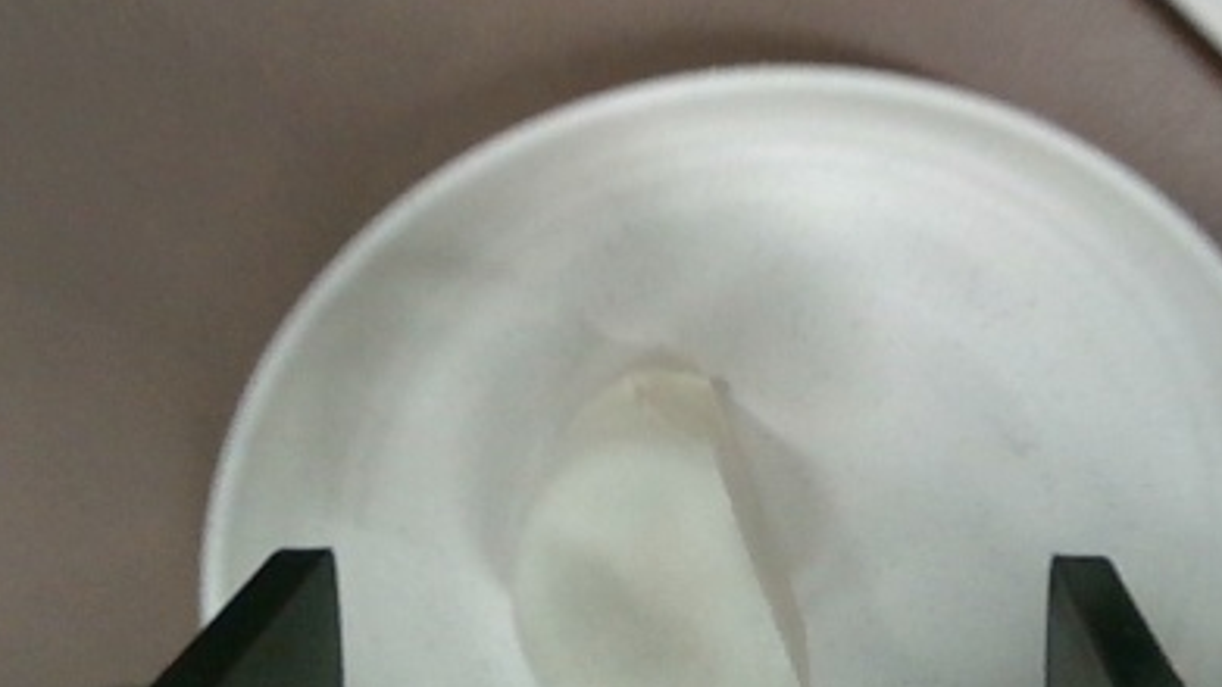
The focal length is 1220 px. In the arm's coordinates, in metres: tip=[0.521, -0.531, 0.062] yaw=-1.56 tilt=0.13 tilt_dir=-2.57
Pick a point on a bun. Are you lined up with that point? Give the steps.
Bun: at (667, 579)
Going straight down, the gripper lands at: (691, 478)
Offset right in the picture ≈ -0.004 m
Offset up in the picture ≈ -0.015 m
Picture right, in the arm's axes = (cos(yaw), sin(yaw)) = (cos(-1.56), sin(-1.56)) = (0.011, -1.000)
Picture up, in the arm's axes = (-sin(yaw), cos(yaw)) = (1.000, 0.011)
Move = offset right * picture right + offset up * picture up = -0.004 * (0.011, -1.000) + (-0.015) * (1.000, 0.011) = (-0.015, 0.004) m
Goal = tip + move = (0.521, -0.531) + (-0.015, 0.004) = (0.506, -0.527) m
Length of the move = sqrt((-0.015)^2 + 0.004^2) = 0.016 m
Lined up (within 0.02 m)? 0.016 < 0.02, so yes
